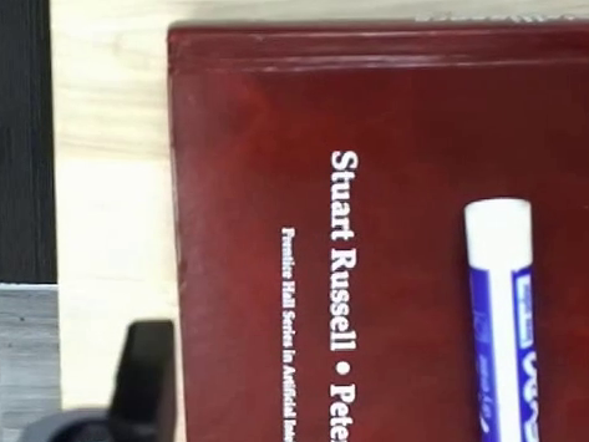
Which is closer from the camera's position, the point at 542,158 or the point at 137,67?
the point at 542,158

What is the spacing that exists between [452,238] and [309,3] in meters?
0.091

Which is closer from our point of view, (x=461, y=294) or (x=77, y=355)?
(x=461, y=294)

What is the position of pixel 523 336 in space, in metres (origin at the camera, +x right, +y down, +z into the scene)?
(0.069, 0.035, 0.277)

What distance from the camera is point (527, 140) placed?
27.9cm

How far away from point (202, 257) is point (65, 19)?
0.093 meters

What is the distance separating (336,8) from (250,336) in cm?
11.2

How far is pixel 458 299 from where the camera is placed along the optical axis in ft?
0.952

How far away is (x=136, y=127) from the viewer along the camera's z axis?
31.0cm

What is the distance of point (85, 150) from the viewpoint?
1.021 feet

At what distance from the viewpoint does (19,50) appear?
116.6 cm

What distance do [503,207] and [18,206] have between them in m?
1.023

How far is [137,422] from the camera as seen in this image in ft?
0.400

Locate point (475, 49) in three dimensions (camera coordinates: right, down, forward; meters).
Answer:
(0.053, -0.050, 0.274)

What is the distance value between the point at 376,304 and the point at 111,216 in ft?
0.320

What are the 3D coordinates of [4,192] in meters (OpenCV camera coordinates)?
(-0.385, -0.038, 1.197)

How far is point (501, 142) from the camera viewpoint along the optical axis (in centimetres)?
27.9

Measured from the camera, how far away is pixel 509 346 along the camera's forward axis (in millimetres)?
277

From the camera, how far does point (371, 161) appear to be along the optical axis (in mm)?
279

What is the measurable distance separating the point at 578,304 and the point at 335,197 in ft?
0.279

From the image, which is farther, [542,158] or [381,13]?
[381,13]
